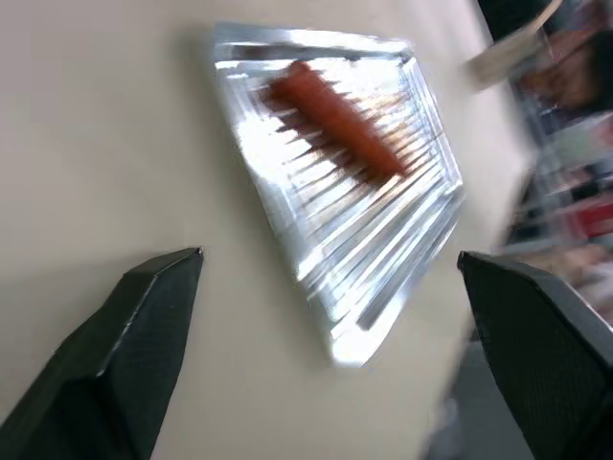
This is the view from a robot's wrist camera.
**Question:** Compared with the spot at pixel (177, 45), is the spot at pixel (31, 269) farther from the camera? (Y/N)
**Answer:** N

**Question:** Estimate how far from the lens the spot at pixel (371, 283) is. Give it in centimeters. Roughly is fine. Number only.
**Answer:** 16

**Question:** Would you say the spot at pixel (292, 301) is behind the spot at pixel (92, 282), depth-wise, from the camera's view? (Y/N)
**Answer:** Y

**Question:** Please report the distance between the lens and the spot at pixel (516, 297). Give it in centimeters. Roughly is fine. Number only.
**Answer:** 7

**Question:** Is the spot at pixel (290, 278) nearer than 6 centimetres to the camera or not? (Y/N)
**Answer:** N

